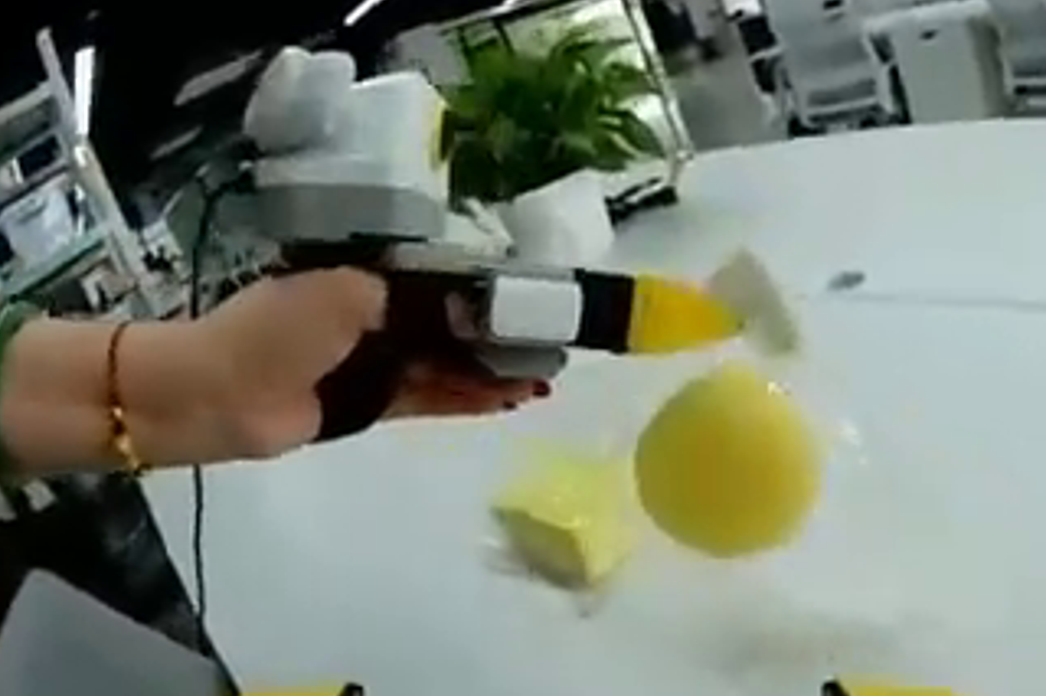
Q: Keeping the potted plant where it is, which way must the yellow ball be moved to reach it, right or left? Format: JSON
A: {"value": "left"}
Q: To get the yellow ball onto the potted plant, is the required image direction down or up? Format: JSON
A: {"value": "up"}
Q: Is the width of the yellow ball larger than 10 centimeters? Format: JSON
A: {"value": false}
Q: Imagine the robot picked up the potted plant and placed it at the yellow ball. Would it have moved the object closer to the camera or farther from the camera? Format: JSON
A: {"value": "closer"}
